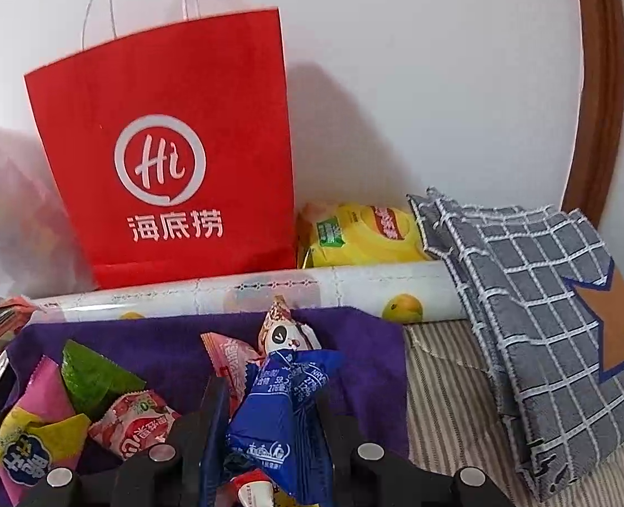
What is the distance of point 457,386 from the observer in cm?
26.2

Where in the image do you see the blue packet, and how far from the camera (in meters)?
(283, 415), 0.078 meters

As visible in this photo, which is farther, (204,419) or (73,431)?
(73,431)

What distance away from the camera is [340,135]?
395mm

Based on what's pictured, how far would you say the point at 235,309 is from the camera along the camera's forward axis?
0.912 ft

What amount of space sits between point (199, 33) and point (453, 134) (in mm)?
329

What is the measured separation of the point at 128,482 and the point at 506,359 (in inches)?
9.94

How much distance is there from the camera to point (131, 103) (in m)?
0.229

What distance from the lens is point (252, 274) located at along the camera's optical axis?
303mm

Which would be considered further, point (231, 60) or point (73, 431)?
point (231, 60)

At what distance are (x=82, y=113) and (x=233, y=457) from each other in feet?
0.938

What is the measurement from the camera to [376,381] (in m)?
0.231

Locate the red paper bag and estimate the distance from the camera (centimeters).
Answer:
(170, 148), 25.7 centimeters

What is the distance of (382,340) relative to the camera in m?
0.265

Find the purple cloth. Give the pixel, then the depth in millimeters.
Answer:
(181, 354), 269 millimeters

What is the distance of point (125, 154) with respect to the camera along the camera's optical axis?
0.254 metres

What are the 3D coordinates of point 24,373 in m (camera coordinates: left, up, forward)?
(0.262, -0.102, 0.217)

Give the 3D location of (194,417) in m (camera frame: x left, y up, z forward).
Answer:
(0.033, -0.046, 0.085)

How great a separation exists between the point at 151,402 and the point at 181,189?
179 mm
